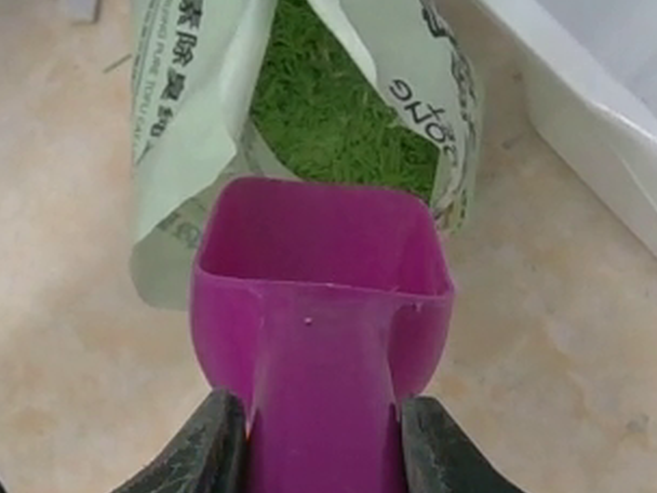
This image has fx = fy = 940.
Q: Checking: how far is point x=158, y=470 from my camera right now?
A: 4.2in
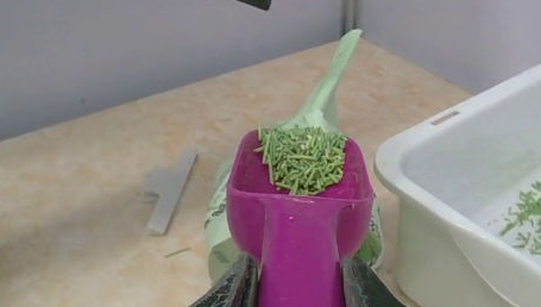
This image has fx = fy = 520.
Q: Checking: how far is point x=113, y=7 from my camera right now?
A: 30.5in
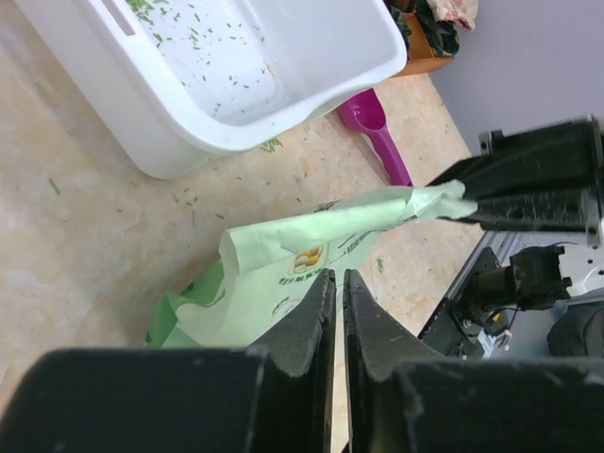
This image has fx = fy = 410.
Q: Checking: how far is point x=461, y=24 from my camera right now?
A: 28.3in
